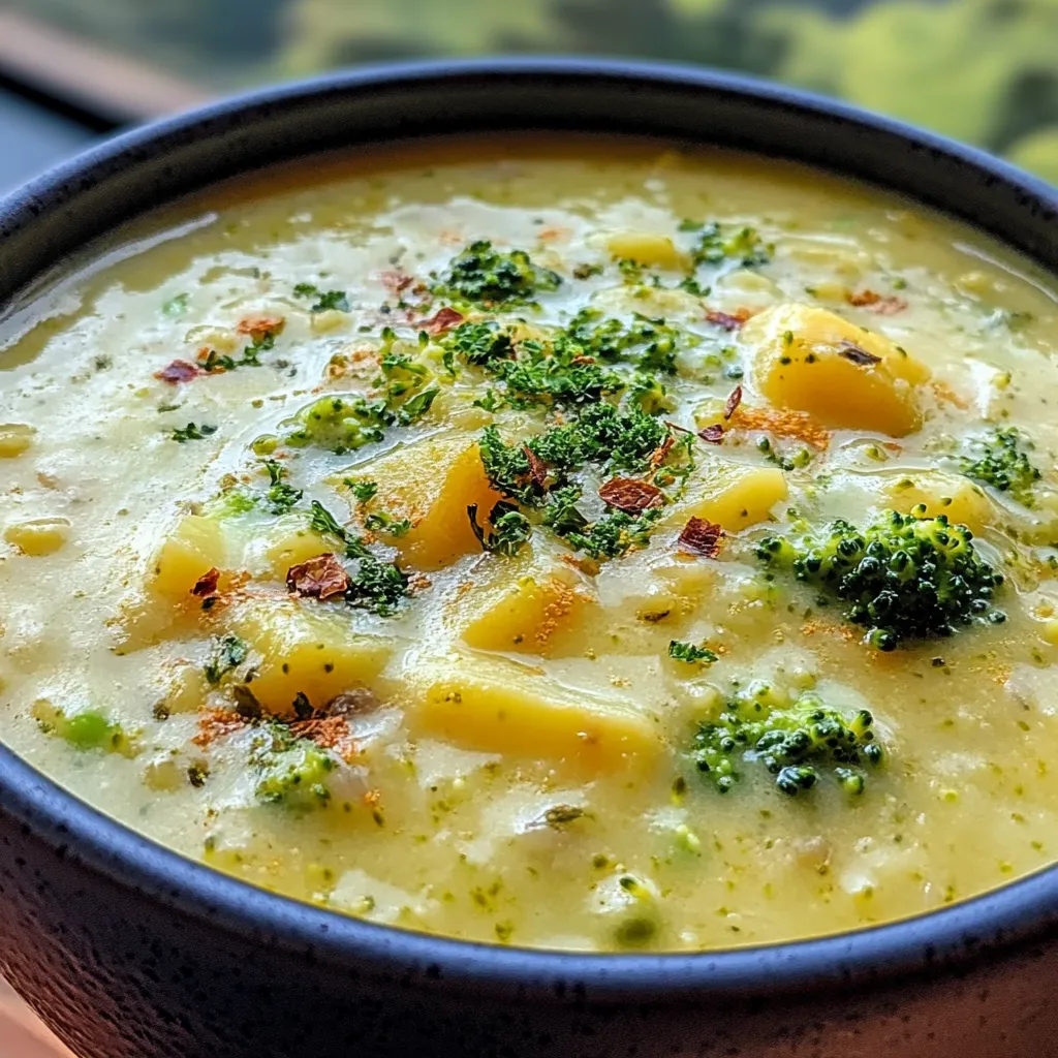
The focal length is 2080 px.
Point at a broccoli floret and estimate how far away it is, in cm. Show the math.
Position in the image: (894, 573)
Edge pixels: (758, 546), (994, 592)
Span in pixels = √((994 − 758)² + (592 − 546)²) = 240 px
Actual span ≈ 2.8 cm
Depth = focal length × actual span ÷ span in pixels = 2080 × 2.8 ÷ 240 = 24.3 cm
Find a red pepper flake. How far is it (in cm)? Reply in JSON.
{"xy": [877, 303], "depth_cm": 30.1}
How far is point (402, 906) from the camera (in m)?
0.22
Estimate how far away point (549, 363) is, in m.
0.28
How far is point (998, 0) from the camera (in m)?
0.36
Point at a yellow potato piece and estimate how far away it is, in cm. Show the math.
Position in the image: (532, 716)
Edge pixels: (423, 693), (659, 744)
Span in pixels = √((659 − 423)² + (744 − 693)²) = 241 px
Actual span ≈ 2.7 cm
Depth = focal length × actual span ÷ span in pixels = 2080 × 2.7 ÷ 241 = 23.3 cm
